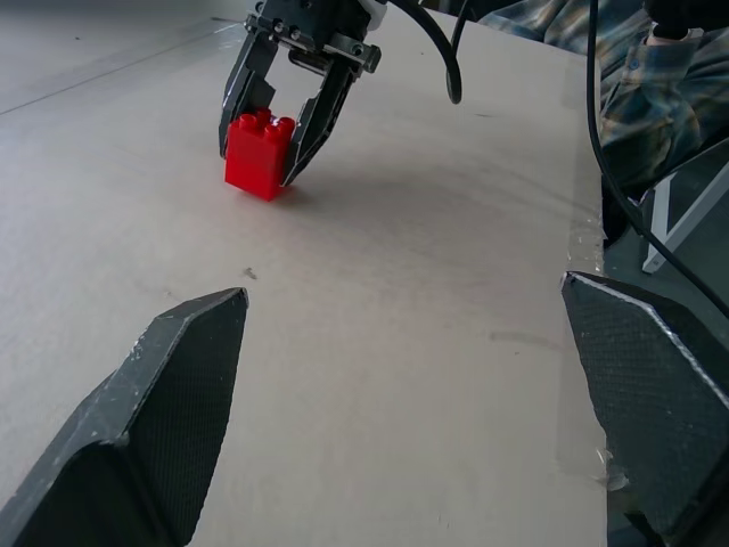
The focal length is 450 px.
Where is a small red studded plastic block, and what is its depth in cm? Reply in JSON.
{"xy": [259, 137], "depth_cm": 23.2}
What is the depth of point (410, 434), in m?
0.168
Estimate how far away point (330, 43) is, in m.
0.231
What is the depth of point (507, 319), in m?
0.219
